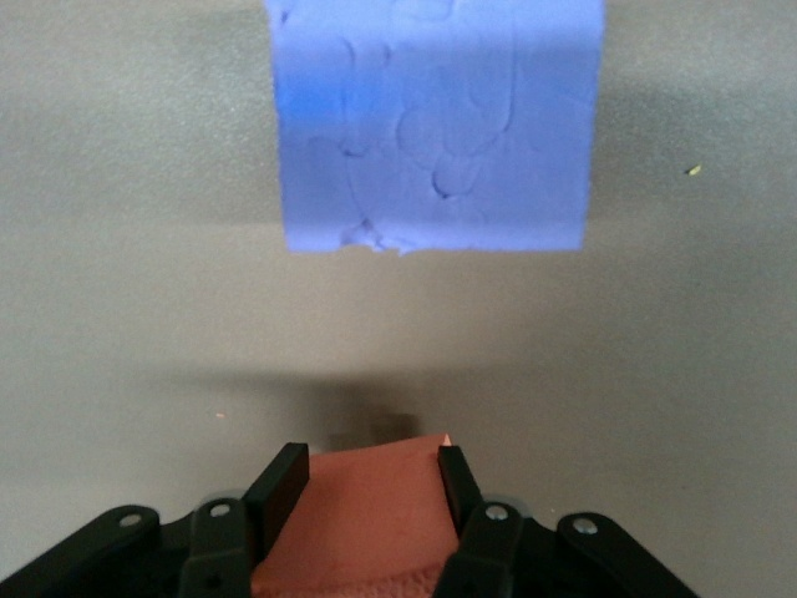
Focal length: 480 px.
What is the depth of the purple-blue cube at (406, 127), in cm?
9.0
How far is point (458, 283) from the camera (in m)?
0.16
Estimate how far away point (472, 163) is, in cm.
9.3
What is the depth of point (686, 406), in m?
0.18
